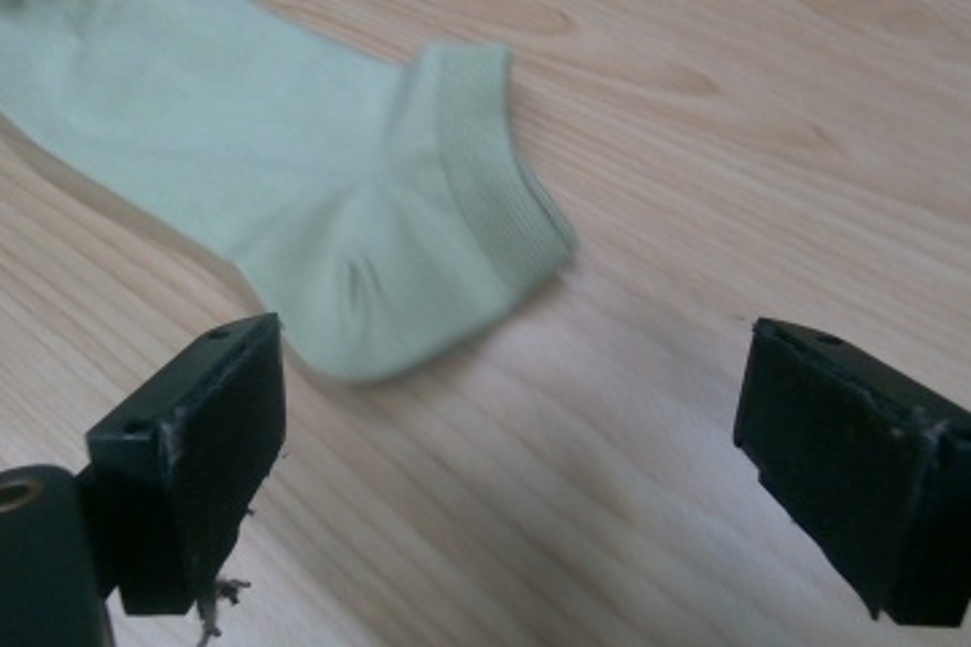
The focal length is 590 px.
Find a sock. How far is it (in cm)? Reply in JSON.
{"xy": [325, 160], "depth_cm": 17.0}
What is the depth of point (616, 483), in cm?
13.1
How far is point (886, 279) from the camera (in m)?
0.149
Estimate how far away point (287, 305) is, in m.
0.150
